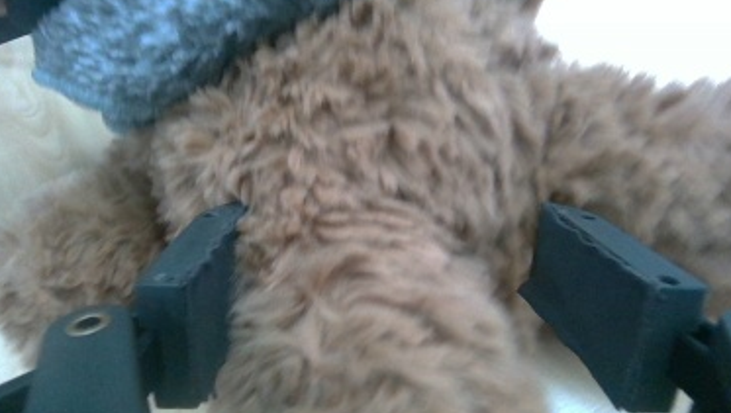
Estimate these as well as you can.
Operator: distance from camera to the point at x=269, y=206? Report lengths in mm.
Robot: 88 millimetres.
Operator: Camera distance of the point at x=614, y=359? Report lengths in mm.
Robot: 79 millimetres.
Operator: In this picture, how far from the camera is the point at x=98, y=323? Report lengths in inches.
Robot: 2.6 inches.
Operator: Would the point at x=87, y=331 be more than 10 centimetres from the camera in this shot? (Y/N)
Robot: N.
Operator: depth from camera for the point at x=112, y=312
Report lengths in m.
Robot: 0.067 metres.
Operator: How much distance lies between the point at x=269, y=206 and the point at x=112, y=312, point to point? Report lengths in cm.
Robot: 3.4 centimetres.
